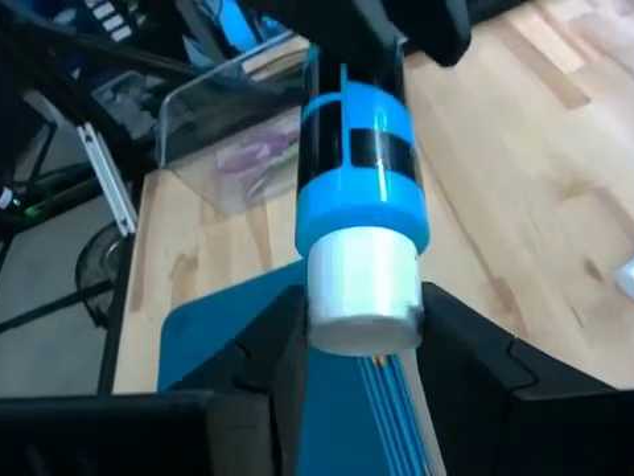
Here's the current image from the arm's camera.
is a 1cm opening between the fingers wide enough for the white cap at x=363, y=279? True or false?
false

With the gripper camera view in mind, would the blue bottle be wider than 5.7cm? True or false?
false

